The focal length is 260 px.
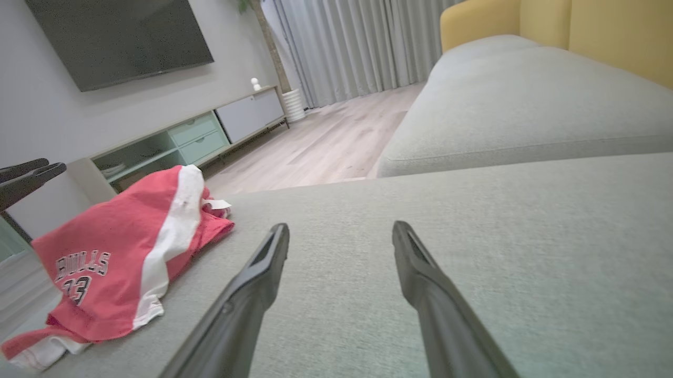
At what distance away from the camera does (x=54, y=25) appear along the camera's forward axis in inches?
57.76

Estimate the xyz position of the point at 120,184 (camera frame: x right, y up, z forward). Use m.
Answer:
(-1.509, 0.180, 1.771)

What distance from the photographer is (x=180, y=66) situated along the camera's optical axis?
7.100ft

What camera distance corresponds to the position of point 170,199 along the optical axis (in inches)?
13.10

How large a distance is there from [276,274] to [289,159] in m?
1.94

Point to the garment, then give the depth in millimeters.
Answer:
(130, 255), 279 millimeters

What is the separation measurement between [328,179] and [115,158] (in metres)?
1.53

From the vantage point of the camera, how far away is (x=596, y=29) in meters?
0.79

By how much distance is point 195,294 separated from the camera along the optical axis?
263mm

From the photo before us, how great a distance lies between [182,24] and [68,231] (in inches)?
106.65

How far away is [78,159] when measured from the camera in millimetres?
1637

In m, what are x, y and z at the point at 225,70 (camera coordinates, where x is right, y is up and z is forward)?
(-1.147, 1.452, 2.652)

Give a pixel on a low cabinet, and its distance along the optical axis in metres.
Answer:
(200, 138), 2.064 metres

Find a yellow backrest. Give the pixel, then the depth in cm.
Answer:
(604, 32), 74.3 cm

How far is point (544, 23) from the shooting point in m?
1.26

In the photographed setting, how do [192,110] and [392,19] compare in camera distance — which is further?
[392,19]

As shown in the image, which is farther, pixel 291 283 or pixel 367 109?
pixel 367 109

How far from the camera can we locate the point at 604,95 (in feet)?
1.47

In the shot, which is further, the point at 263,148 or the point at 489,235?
the point at 263,148

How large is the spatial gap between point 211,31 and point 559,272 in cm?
325.8

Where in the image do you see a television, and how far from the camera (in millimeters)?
[121, 37], 1788 millimeters
